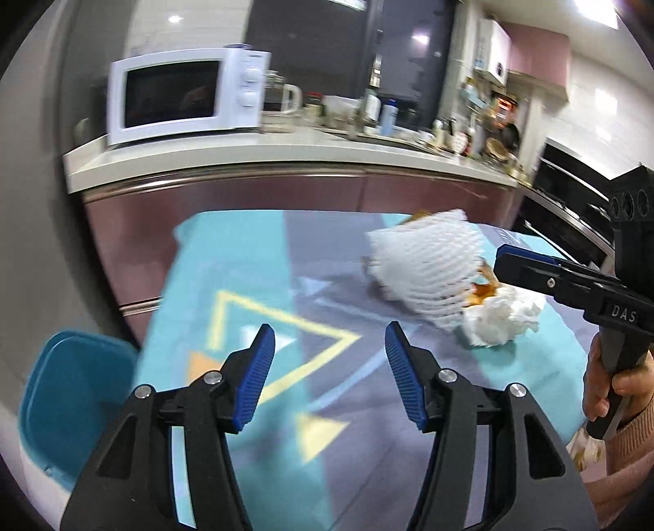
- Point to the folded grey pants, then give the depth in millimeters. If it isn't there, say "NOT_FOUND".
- NOT_FOUND
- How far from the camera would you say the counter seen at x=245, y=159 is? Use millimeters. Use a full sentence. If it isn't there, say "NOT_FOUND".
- The camera sees the counter seen at x=245, y=159 at a depth of 486 mm.
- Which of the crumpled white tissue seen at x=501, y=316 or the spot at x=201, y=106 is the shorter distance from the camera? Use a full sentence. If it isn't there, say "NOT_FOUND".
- Depth-wise, of the crumpled white tissue seen at x=501, y=316 and the spot at x=201, y=106, the nearer is the crumpled white tissue seen at x=501, y=316.
